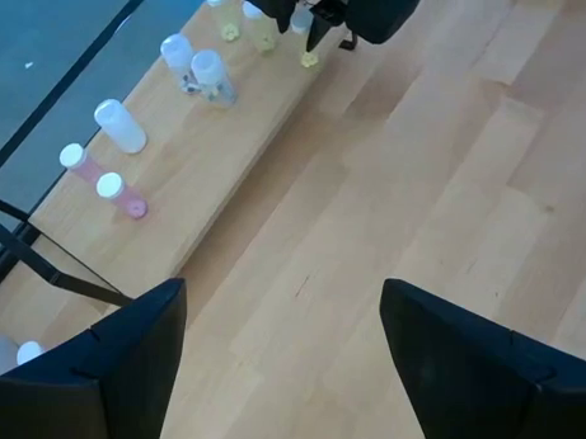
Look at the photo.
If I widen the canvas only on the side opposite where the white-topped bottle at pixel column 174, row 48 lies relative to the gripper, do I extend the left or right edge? right
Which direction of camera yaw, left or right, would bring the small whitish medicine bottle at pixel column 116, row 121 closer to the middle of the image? left
